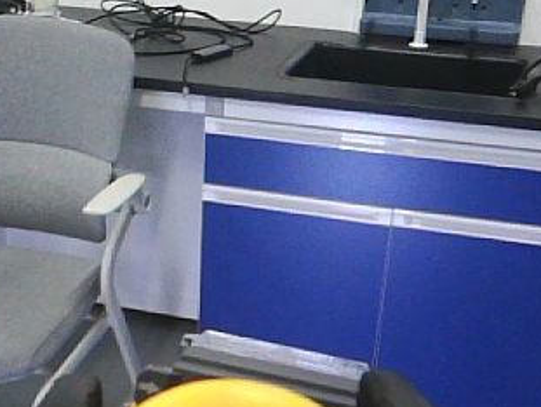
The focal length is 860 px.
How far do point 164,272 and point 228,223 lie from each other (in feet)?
1.192

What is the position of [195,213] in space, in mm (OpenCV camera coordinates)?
(-175, 23, 2007)

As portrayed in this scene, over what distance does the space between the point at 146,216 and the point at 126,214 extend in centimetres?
43.8

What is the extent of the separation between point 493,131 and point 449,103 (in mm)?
96

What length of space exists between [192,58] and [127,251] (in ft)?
1.679

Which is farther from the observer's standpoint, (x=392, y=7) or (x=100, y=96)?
(x=392, y=7)

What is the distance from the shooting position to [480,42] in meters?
2.183

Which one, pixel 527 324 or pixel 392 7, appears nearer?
pixel 527 324

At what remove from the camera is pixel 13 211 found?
5.520ft

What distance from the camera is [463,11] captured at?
2.158 m

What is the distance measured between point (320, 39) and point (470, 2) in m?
0.369

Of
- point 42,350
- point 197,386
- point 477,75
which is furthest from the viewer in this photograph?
point 477,75

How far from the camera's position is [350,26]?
231.1 centimetres

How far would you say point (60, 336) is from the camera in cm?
142.7

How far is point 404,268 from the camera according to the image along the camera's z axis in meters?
1.746

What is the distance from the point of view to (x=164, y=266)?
6.852 feet

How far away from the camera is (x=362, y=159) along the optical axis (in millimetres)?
1682

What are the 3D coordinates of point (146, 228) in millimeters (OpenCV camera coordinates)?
(-295, 61, 2048)

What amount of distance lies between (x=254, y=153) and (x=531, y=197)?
1.744 feet

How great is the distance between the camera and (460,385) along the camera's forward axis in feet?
5.964

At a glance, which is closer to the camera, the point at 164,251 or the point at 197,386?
the point at 197,386

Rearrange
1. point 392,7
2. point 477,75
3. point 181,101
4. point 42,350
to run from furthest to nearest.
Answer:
1. point 392,7
2. point 477,75
3. point 181,101
4. point 42,350

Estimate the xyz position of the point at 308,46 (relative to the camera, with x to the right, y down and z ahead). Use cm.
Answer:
(9.1, -37.8, 208.5)
